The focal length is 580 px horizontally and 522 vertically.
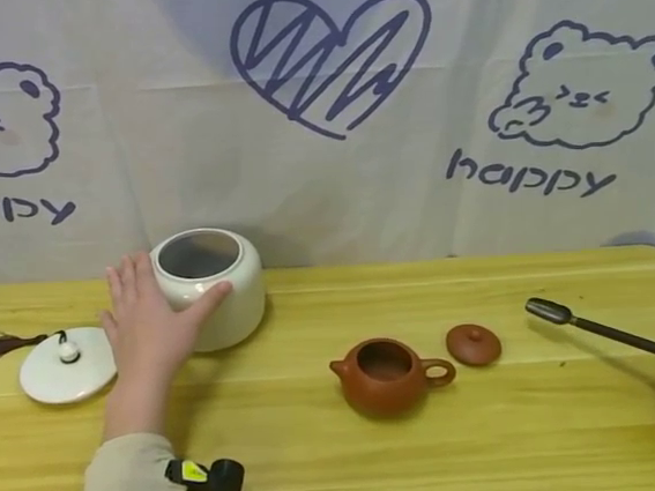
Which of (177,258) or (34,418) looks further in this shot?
(177,258)

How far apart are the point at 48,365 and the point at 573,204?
620mm

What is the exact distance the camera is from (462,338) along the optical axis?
63.2 centimetres

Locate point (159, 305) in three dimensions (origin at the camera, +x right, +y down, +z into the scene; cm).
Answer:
(-15.5, 6.1, 53.3)

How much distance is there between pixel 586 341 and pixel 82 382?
52.0cm

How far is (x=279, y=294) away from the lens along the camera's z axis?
0.70 metres

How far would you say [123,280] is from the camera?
1.903 ft

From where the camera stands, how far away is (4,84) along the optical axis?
52.5 cm

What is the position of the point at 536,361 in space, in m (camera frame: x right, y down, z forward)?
(0.214, 0.130, 0.632)

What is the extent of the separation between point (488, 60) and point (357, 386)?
368 mm

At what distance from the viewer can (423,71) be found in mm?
564

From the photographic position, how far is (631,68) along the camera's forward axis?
587 millimetres

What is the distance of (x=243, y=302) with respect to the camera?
1.943 ft

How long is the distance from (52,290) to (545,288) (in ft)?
1.96

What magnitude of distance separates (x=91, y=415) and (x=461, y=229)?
47.4cm

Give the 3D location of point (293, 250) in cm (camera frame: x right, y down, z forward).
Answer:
(-4.3, 0.6, 71.9)

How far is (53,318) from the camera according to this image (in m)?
0.66

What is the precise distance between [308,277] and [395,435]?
24.2 centimetres

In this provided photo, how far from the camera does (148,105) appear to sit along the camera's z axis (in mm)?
556

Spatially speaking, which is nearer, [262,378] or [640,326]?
[262,378]

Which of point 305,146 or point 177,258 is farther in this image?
point 177,258
